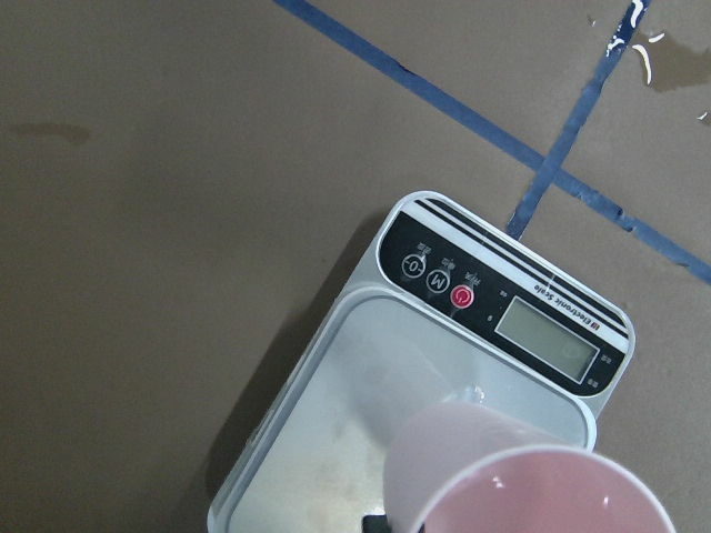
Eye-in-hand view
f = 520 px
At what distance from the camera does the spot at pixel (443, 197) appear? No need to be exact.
about 26 centimetres

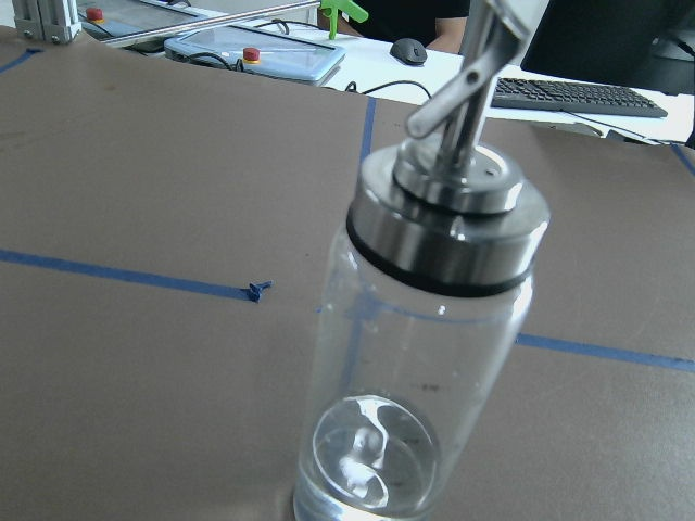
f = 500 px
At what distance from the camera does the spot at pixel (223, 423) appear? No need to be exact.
about 25 centimetres

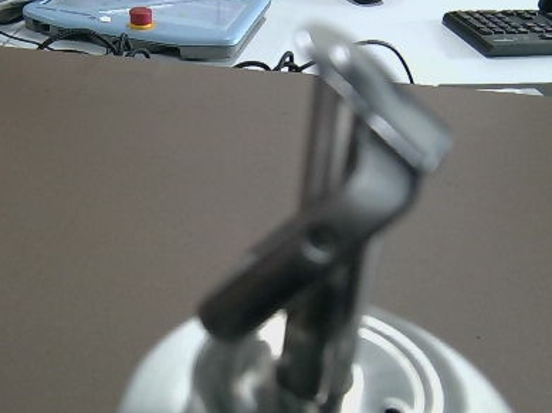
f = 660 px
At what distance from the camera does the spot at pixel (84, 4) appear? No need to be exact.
about 88 centimetres

